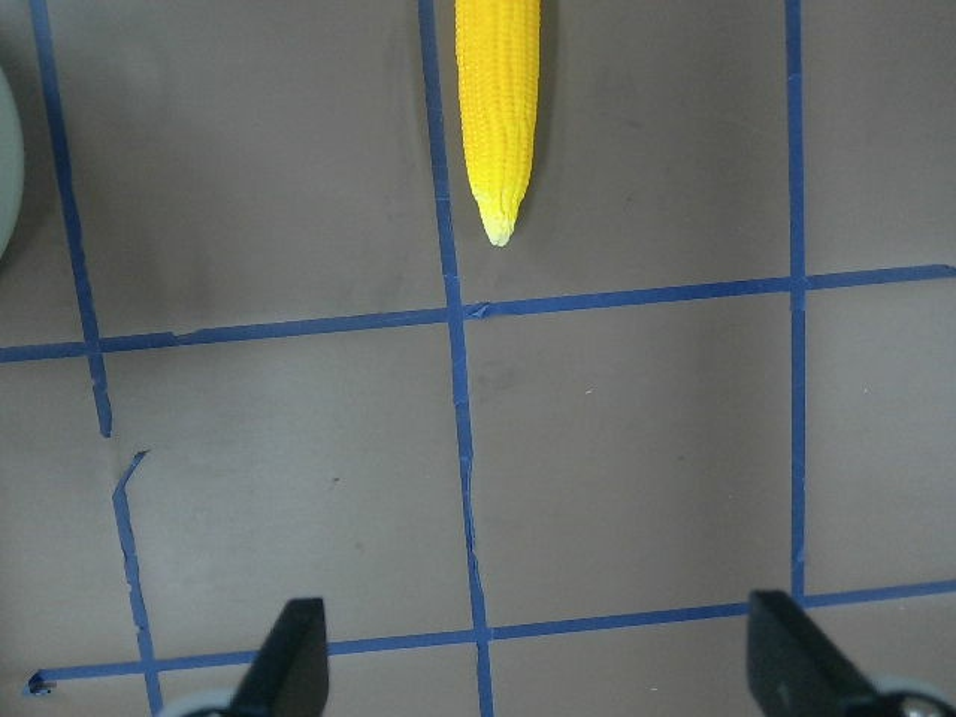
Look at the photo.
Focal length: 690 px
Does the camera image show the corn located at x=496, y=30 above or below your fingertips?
above
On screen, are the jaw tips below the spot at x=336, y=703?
no
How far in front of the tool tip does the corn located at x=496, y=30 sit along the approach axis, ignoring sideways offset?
25.9 centimetres
